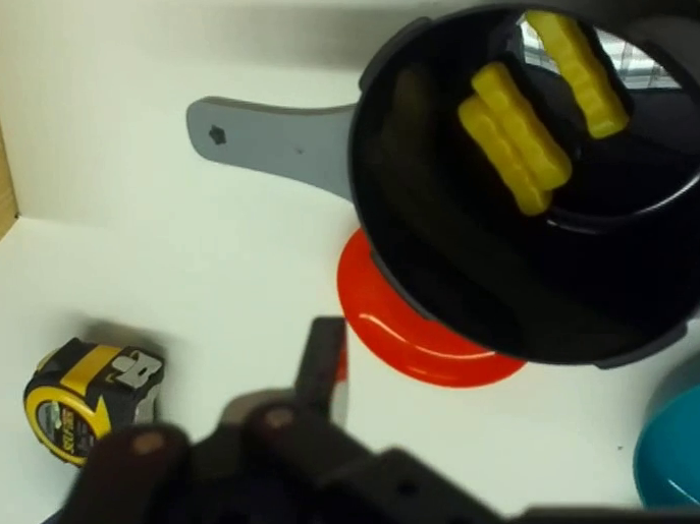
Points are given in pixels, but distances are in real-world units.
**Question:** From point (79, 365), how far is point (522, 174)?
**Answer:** 274 millimeters

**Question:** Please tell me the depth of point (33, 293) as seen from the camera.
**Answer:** 466 millimeters

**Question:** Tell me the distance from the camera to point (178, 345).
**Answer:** 434 millimeters

